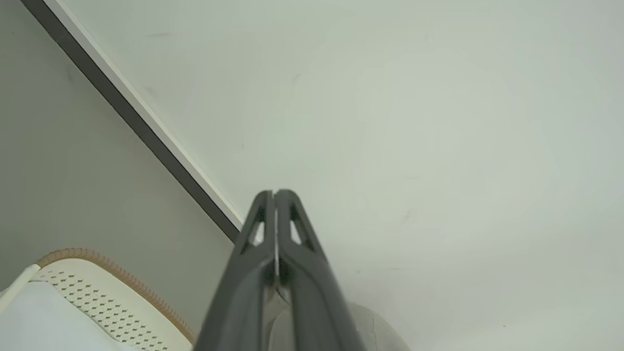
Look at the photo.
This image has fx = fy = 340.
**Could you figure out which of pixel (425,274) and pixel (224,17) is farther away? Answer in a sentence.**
From the camera's viewpoint, the farther of pixel (425,274) and pixel (224,17) is pixel (425,274).

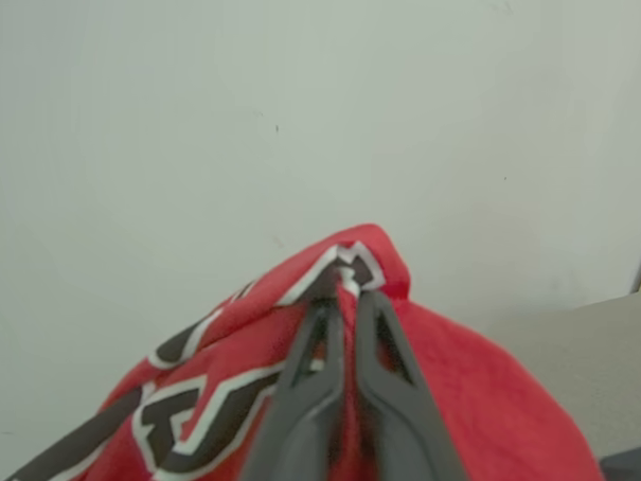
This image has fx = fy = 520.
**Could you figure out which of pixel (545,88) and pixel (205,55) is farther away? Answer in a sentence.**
From the camera's viewpoint, the farther of pixel (545,88) and pixel (205,55) is pixel (545,88).

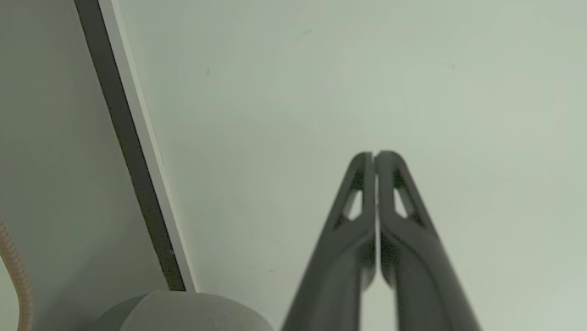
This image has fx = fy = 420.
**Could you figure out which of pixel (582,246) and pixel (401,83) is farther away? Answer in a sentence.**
From the camera's viewpoint, the farther of pixel (582,246) and pixel (401,83) is pixel (582,246).

